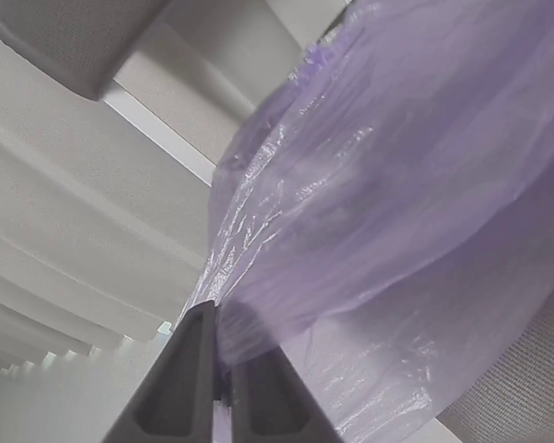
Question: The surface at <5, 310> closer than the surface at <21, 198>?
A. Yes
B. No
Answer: B. No

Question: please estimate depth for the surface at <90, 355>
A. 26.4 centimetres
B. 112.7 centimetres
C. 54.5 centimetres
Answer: B. 112.7 centimetres

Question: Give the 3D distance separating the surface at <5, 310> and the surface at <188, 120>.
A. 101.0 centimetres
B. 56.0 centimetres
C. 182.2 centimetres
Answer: A. 101.0 centimetres

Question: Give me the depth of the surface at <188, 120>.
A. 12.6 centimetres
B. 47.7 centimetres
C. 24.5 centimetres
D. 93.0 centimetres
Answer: B. 47.7 centimetres

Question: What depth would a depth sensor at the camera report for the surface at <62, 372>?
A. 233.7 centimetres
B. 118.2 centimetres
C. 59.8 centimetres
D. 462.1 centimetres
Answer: B. 118.2 centimetres

